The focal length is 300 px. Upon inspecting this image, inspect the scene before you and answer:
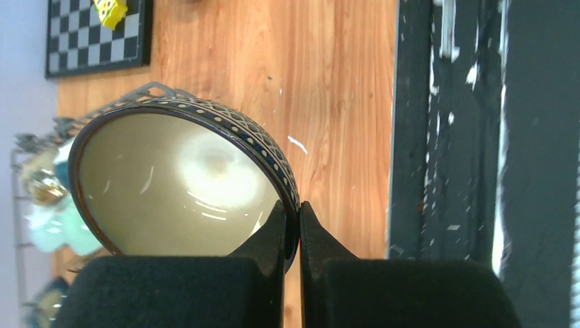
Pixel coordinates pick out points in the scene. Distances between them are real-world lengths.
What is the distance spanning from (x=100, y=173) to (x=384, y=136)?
25.6cm

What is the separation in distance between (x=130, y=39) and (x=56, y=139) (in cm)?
20.0

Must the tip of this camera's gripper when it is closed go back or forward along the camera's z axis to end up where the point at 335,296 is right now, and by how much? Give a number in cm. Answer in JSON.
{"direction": "back", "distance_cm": 11.6}

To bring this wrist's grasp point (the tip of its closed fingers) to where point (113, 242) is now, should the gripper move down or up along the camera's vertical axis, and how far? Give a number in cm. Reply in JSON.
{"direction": "down", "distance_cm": 2.3}

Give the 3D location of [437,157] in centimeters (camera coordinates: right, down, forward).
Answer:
(14.0, -0.9, 28.9)

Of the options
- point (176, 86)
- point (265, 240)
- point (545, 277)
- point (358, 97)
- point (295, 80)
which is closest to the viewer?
point (265, 240)

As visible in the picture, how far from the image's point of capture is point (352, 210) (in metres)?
0.329

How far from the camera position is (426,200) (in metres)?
0.294

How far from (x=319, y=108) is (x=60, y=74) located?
56.7cm

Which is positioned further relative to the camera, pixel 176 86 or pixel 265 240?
pixel 176 86

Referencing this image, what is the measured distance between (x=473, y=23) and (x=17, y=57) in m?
0.781

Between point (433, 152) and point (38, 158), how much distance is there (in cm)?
56.2

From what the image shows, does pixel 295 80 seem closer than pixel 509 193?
No

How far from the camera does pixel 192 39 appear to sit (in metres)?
0.446

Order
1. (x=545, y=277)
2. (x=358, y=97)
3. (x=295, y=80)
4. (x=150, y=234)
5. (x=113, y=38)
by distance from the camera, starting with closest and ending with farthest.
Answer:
(x=150, y=234), (x=545, y=277), (x=358, y=97), (x=295, y=80), (x=113, y=38)

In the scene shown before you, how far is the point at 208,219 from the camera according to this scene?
0.596 feet

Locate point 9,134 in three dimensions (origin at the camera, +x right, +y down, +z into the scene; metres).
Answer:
(-0.558, -0.064, 0.570)

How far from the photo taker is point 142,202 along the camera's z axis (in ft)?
0.557

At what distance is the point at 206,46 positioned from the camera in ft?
1.419

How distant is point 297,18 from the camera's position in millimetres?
362

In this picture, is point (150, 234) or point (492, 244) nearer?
point (150, 234)

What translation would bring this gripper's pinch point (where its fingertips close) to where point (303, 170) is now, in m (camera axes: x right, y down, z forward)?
(0.011, -0.014, 0.208)

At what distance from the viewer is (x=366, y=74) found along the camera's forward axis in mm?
323

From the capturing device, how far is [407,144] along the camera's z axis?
0.999 feet

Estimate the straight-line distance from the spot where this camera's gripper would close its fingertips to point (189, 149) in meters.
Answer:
0.068

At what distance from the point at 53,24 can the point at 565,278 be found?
889mm

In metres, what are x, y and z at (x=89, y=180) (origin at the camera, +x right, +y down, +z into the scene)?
(-0.104, 0.007, 0.147)
